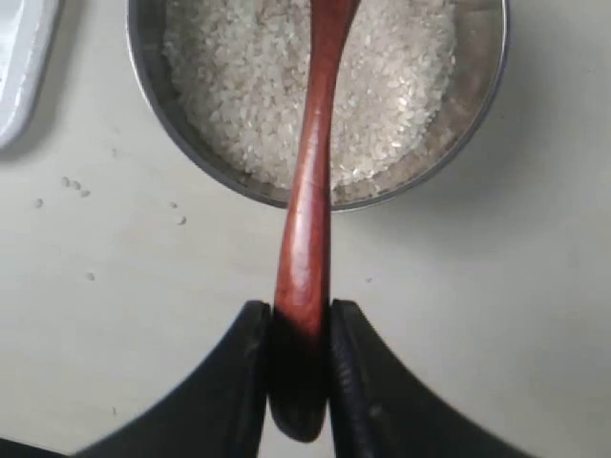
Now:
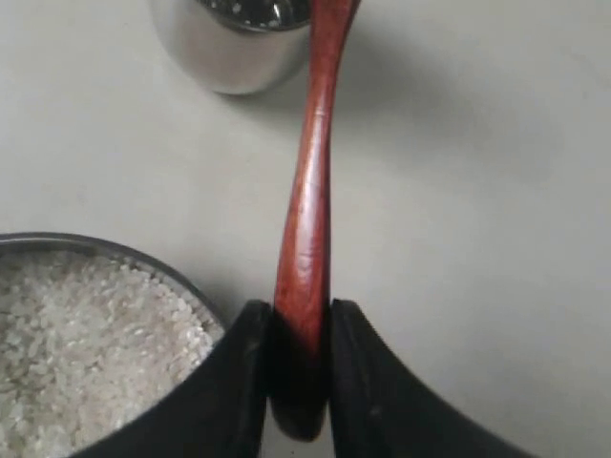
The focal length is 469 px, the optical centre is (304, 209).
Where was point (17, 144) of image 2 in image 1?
out of view
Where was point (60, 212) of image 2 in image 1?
out of view
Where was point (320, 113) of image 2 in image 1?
moved
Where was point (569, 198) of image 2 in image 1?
out of view
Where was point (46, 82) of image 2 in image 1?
out of view
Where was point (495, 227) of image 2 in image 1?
out of view
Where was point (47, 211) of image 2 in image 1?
out of view
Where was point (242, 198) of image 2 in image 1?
out of view
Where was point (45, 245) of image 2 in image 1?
out of view
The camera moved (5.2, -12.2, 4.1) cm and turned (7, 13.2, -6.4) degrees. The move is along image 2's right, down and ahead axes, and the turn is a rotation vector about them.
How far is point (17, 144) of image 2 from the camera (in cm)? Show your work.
In image 1: out of view, so can't triangulate
Depth ≈ 20.1 cm
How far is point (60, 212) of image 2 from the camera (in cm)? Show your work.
In image 1: out of view, so can't triangulate
Depth ≈ 20.3 cm
